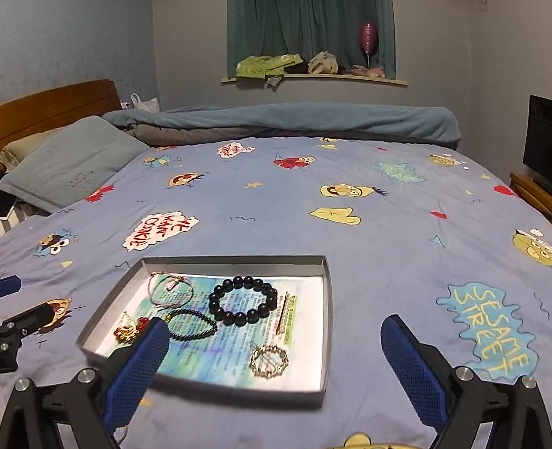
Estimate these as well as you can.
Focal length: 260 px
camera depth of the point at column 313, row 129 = 1.136 metres
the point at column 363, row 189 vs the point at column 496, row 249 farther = the point at column 363, row 189
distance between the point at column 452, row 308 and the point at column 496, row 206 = 0.443 metres
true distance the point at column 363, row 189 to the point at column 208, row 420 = 0.571 metres
